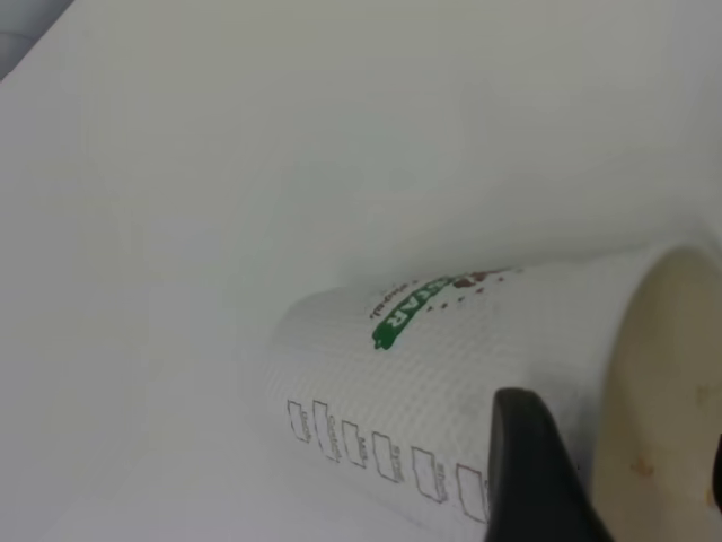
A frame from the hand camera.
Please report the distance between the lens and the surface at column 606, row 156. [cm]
21.5
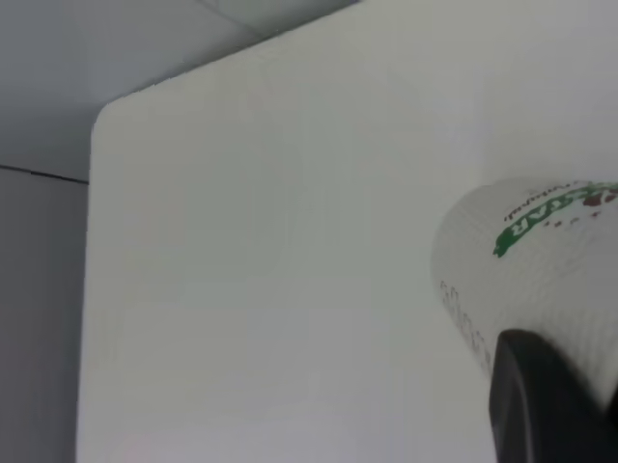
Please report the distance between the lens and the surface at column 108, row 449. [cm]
49.9
